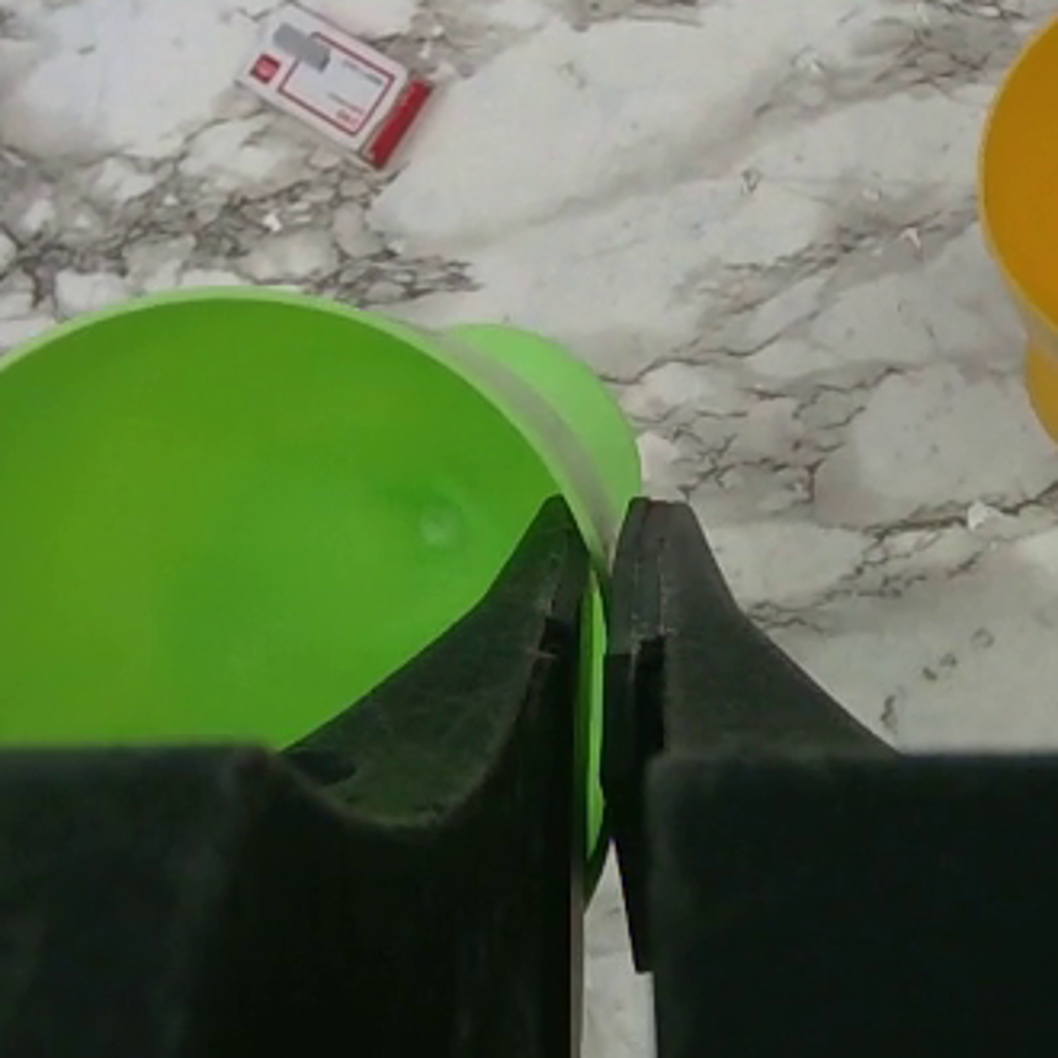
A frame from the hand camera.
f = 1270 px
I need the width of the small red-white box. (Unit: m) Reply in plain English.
I'd estimate 0.036 m.

